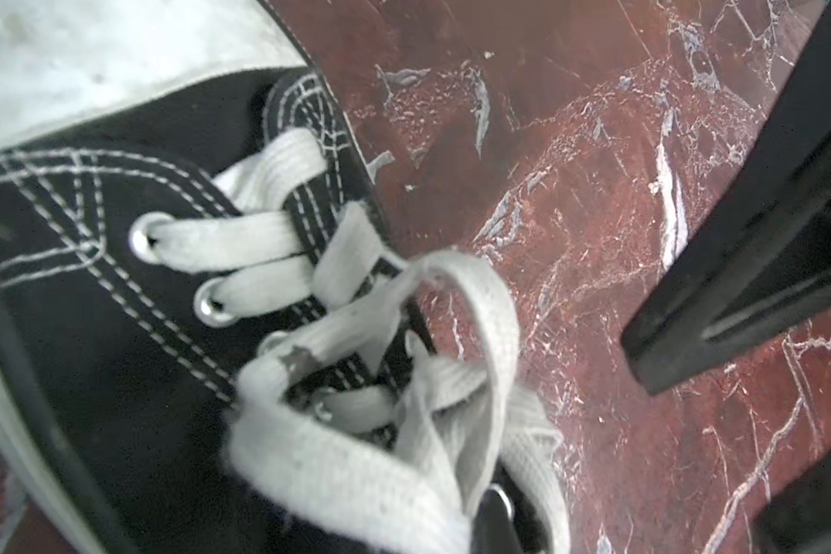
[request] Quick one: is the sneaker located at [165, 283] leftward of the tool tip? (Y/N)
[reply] Y.
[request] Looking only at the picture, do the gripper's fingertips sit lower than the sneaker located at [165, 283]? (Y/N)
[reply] Y.
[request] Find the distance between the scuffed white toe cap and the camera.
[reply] 4.1 inches.
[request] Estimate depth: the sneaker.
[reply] 4.1 inches.
